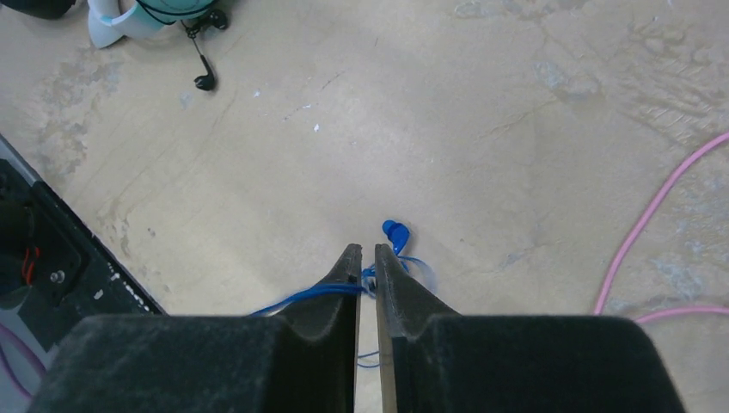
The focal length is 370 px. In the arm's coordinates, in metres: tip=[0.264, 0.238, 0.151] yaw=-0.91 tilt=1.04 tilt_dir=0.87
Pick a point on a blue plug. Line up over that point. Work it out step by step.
Blue plug: pixel (395, 231)
Spot straight below the gripper: (433, 250)
Gap right in the image ≈ -0.025 m
Gap up in the image ≈ 0.014 m
Image right, in the arm's axes = (cos(yaw), sin(yaw)) = (cos(-0.91), sin(-0.91)) = (0.614, -0.790)
Image up, in the arm's axes = (-sin(yaw), cos(yaw)) = (0.790, 0.614)
Move = gap right × image right + gap up × image up = -0.025 × (0.614, -0.790) + 0.014 × (0.790, 0.614) = (-0.004, 0.028) m
New position = tip + move = (0.264, 0.238) + (-0.004, 0.028) = (0.260, 0.266) m
Length of the move = √((-0.004)² + 0.028²) = 0.028 m
Lined up to begin with (within 0.02 m)? 0.028 ≥ 0.02, so no
